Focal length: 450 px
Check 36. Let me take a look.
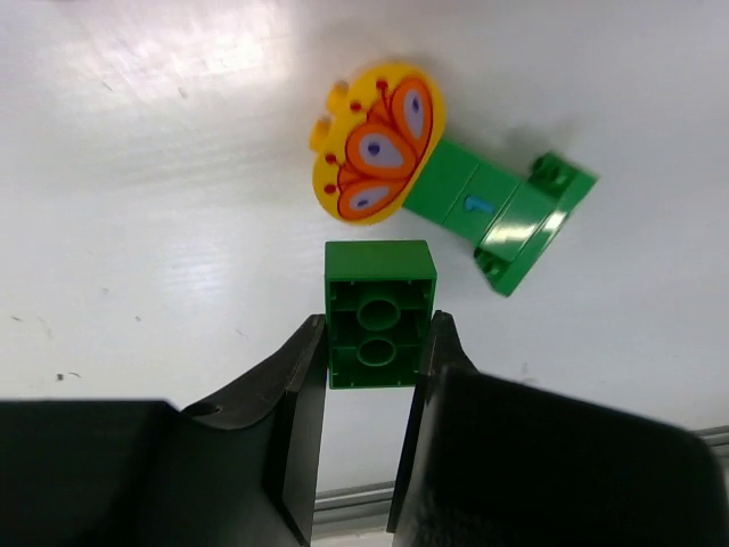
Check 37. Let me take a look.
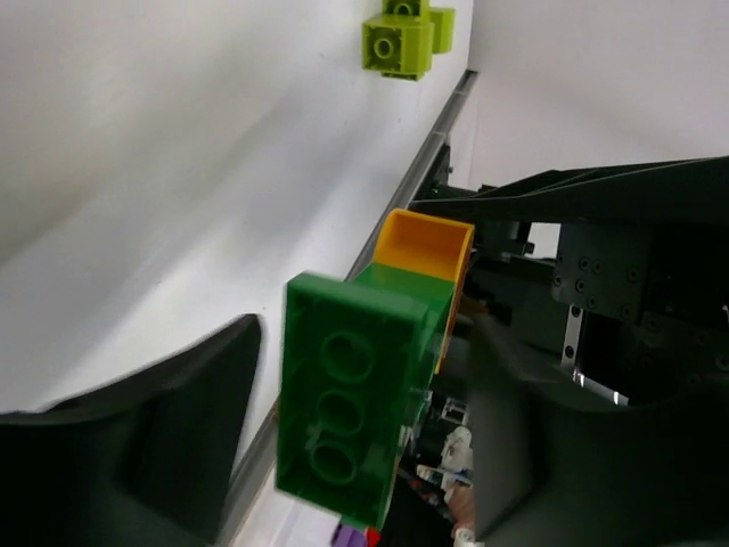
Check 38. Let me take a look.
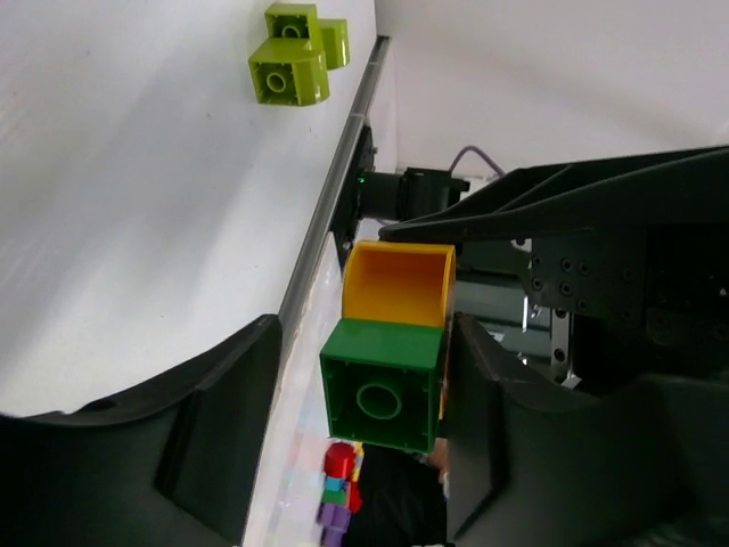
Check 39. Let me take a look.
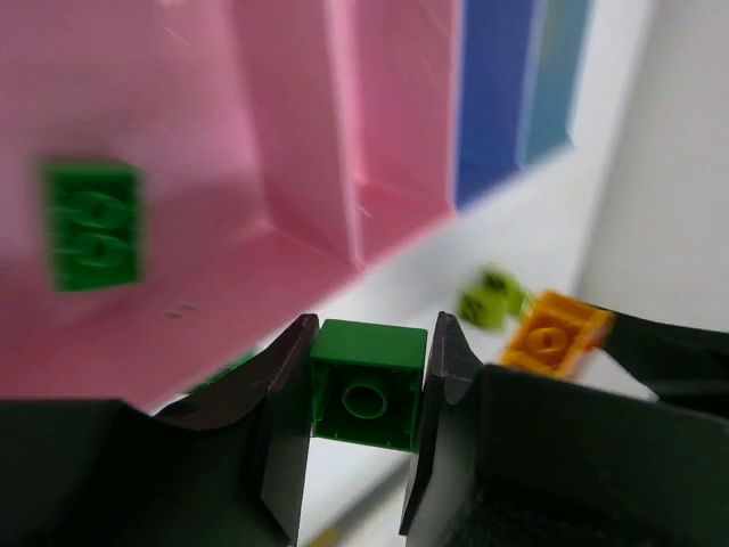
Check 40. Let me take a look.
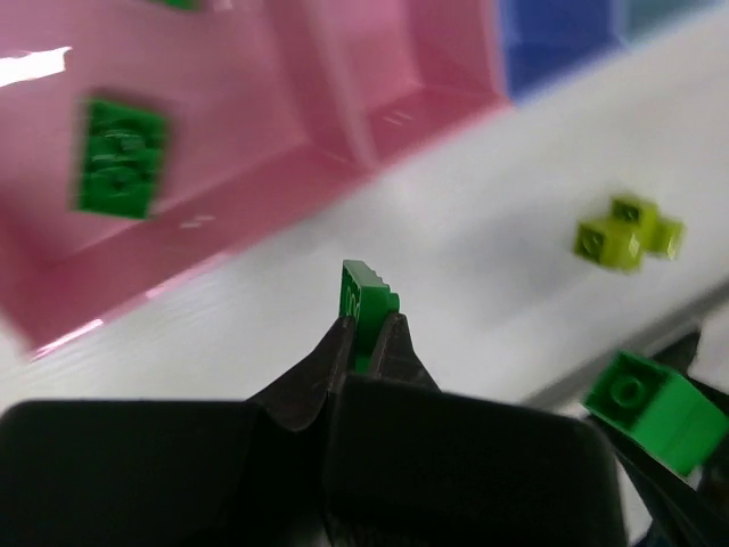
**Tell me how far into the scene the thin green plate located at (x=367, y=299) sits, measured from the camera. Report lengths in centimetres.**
15.2cm

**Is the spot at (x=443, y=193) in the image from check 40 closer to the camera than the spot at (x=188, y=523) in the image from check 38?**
nope

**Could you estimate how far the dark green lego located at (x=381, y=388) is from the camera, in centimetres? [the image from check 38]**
12.9cm

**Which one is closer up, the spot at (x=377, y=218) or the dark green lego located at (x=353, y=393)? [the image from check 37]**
the dark green lego located at (x=353, y=393)

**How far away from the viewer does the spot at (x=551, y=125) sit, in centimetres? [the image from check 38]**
77.3cm

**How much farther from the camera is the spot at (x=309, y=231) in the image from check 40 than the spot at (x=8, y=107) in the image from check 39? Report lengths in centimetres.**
11.6cm

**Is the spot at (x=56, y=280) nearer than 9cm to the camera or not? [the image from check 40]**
nope

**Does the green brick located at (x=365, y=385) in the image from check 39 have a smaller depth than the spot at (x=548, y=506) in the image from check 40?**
nope

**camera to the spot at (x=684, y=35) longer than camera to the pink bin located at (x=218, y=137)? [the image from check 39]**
yep

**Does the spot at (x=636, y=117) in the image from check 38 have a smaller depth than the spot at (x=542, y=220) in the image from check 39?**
nope

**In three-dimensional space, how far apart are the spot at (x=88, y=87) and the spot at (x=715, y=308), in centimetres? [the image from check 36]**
33.6cm

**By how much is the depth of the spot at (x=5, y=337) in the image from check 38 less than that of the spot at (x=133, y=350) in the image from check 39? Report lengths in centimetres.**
2.7cm

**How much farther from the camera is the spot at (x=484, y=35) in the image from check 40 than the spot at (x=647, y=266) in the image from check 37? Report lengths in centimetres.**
3.0cm

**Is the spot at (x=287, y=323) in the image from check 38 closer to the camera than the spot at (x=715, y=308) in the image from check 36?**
nope

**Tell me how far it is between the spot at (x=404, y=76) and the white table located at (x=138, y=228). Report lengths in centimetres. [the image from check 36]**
13.8cm

